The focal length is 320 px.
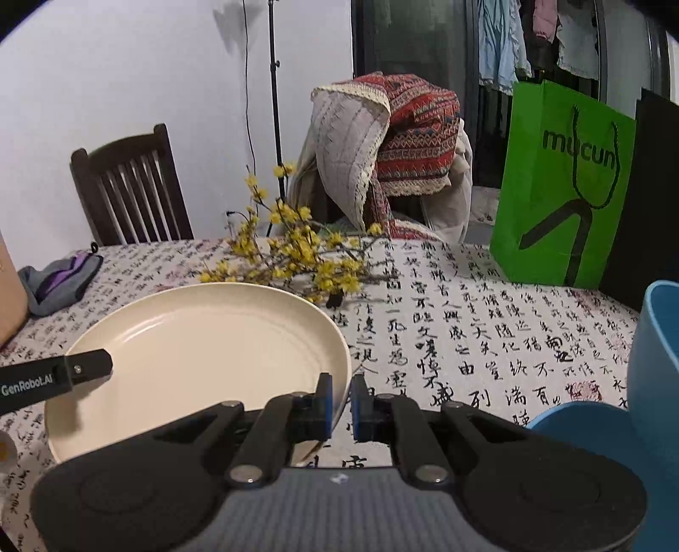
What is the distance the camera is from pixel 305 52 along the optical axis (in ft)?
3.970

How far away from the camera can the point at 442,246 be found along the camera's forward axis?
0.484 metres

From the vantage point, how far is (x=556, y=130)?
26.7cm

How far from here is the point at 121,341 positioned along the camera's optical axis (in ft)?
0.624

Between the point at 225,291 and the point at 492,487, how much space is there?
0.221m

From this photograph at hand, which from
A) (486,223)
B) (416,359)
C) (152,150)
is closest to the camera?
(416,359)

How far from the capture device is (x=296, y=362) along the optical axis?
193 millimetres

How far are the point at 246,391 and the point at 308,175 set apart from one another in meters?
0.960

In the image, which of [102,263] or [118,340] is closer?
[118,340]

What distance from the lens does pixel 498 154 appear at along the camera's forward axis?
2198mm

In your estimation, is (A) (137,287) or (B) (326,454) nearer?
(B) (326,454)

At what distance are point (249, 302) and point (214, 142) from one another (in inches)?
54.72

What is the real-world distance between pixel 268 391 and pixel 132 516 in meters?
0.143

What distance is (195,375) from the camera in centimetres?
18.5

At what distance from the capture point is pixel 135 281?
0.425 m

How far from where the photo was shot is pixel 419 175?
2.771ft

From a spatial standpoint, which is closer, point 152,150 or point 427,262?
point 427,262

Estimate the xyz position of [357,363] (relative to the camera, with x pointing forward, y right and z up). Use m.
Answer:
(0.291, 0.015, -0.053)

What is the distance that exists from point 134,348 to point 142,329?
1.9 cm

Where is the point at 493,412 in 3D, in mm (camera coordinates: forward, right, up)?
(237, 130, -90)

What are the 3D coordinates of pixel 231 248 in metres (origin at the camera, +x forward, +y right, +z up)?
(0.495, -0.180, 0.097)

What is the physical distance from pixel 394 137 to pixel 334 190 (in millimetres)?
237

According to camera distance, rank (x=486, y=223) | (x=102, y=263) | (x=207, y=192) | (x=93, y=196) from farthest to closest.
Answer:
(x=486, y=223), (x=207, y=192), (x=93, y=196), (x=102, y=263)
